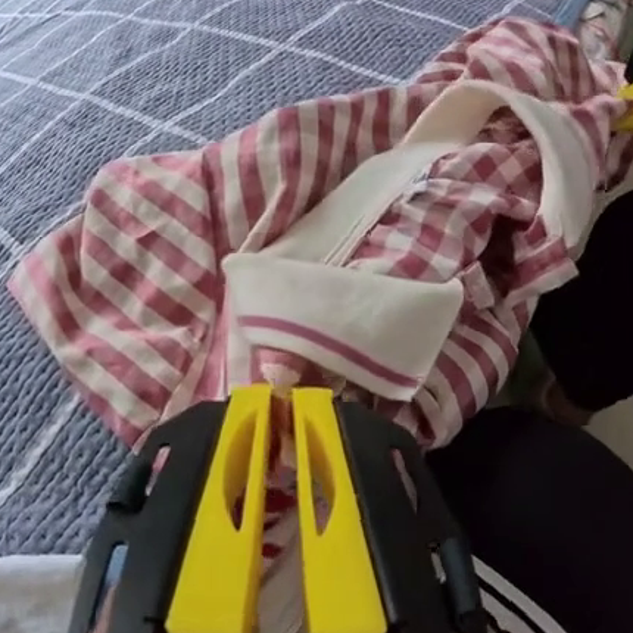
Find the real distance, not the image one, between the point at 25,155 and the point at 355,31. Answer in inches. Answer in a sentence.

A straight line from the point at 25,155 to the point at 355,31 would be 15.9 in long.

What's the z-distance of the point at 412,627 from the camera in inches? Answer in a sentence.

Looking through the camera, the point at 412,627 is about 2.2 in away.

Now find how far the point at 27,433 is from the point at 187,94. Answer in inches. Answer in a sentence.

Taking depth into account, the point at 187,94 and the point at 27,433 are 14.6 in apart.

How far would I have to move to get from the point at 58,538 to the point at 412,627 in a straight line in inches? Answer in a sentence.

The point at 412,627 lies at a distance from the point at 58,538 of about 9.3 in.

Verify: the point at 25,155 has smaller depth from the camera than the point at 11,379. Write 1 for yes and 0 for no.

0

